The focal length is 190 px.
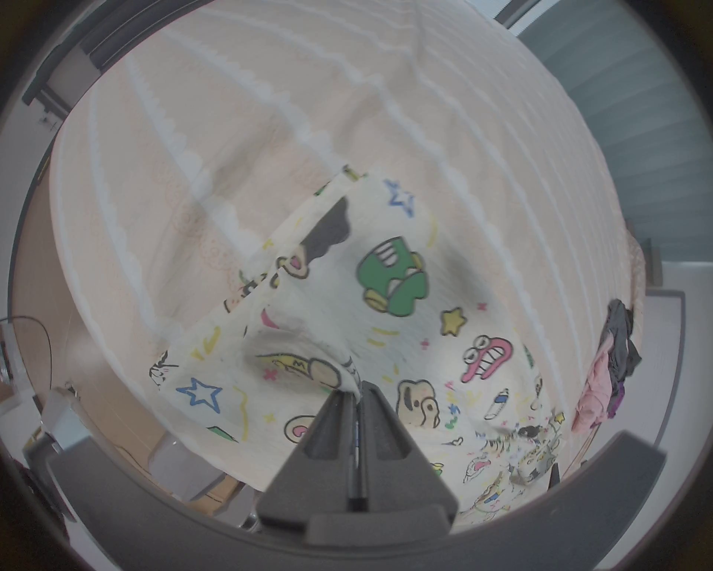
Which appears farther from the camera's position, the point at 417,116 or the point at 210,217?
the point at 417,116

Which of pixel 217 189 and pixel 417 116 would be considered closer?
pixel 217 189

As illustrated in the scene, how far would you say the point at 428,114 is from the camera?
132 millimetres

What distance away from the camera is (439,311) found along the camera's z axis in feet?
0.42

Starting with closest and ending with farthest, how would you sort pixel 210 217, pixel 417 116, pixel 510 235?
pixel 210 217 < pixel 417 116 < pixel 510 235

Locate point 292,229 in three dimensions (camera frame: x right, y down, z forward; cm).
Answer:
(-3.8, -3.3, 11.0)

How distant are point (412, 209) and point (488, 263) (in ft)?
0.28

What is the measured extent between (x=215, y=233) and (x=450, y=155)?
0.618ft

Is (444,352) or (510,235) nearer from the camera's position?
(444,352)

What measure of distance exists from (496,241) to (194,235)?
0.23 m

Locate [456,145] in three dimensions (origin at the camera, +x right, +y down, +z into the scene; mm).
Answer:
(90, -126, 138)

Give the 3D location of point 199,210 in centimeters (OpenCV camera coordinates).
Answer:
(-10.0, -4.8, 9.9)

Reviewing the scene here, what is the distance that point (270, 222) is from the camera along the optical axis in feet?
0.36

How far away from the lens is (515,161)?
159 millimetres

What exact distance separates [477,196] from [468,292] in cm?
8.7

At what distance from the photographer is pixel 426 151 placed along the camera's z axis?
0.13 meters

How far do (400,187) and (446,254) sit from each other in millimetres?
56

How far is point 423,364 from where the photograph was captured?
12.6 cm

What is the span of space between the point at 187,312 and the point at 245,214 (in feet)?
0.24

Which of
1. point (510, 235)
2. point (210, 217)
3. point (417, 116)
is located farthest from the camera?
point (510, 235)

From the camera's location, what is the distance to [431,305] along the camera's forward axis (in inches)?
4.92

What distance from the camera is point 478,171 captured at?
0.470ft

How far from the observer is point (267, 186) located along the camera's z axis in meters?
0.11
